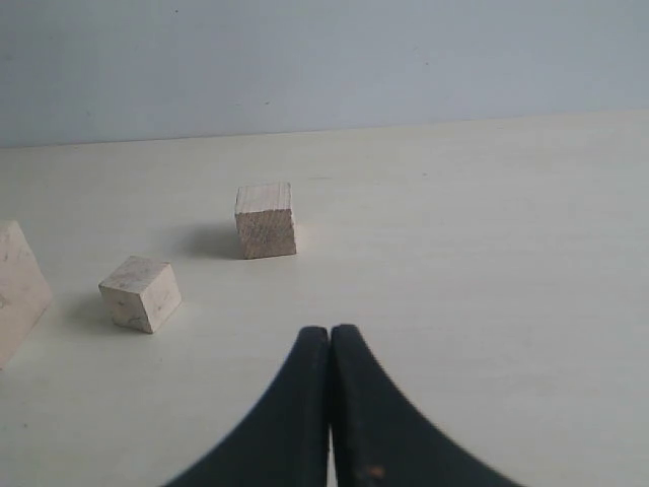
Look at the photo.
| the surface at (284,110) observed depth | 68.3 cm. |
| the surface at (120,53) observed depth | 65.4 cm. |
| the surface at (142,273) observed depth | 38.3 cm. |
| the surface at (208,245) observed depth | 48.1 cm. |
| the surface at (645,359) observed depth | 33.0 cm. |
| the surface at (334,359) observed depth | 9.9 cm. |
